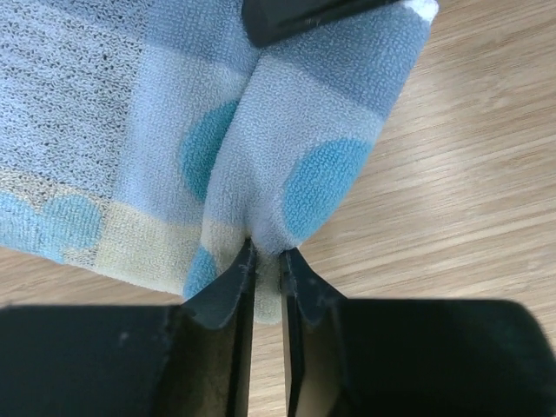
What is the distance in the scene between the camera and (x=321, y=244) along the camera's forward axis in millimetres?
158

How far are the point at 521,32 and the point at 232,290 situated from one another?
14.3 centimetres

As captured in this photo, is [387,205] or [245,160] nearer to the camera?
[245,160]

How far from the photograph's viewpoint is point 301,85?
114 mm

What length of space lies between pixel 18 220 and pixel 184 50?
0.321ft

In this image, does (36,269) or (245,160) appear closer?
(245,160)

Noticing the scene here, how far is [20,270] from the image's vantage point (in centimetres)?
16.6

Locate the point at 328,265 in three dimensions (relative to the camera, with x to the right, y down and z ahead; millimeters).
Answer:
(24, 26, 161)

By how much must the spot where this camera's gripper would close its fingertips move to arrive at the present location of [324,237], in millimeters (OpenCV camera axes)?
(24, -6, 8)

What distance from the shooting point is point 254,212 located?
12.9cm

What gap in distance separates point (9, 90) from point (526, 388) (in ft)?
0.54

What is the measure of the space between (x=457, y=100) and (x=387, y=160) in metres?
0.04

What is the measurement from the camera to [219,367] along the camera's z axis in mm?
52

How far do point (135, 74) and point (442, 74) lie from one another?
0.386 ft

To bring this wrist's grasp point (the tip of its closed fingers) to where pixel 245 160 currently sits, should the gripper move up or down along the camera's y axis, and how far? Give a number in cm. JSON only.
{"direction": "up", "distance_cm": 3.7}

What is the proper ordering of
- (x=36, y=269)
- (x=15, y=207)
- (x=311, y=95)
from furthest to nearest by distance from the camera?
(x=36, y=269), (x=15, y=207), (x=311, y=95)

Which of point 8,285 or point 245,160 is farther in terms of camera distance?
point 8,285

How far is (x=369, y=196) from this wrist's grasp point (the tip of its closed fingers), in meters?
0.05

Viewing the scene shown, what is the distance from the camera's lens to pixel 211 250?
0.14m

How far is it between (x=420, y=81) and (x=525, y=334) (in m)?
0.12

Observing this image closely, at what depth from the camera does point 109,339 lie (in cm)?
3.1

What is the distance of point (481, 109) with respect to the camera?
13.8cm

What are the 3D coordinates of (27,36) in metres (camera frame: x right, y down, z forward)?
(-0.089, -0.061, 0.119)

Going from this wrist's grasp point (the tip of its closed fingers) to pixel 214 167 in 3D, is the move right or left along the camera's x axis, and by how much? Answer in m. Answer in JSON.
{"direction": "left", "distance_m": 0.022}

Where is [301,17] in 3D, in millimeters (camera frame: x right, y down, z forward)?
(6, -56, 98)

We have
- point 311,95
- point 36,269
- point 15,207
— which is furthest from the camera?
point 36,269

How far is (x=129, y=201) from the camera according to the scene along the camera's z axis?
0.456ft
